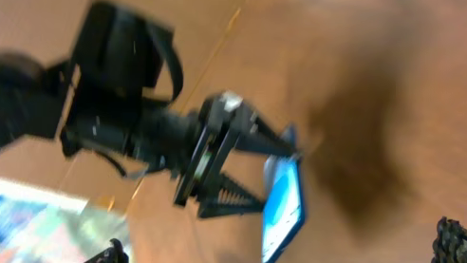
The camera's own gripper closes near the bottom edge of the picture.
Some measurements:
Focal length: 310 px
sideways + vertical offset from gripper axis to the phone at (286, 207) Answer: 1.2 cm right, then 8.9 cm down.
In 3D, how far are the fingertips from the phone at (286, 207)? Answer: 17.9 cm.
